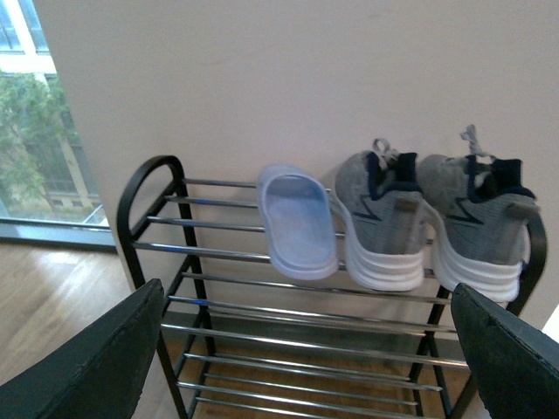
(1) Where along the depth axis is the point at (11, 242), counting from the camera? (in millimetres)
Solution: 1482 millimetres
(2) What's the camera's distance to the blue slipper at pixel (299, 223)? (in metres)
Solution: 0.438 metres
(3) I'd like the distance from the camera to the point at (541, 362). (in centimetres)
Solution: 6.8 centimetres
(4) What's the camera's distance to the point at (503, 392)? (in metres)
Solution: 0.079 metres
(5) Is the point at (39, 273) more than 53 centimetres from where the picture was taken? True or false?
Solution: true
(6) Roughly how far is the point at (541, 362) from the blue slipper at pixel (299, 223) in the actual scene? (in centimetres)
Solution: 37.1 centimetres
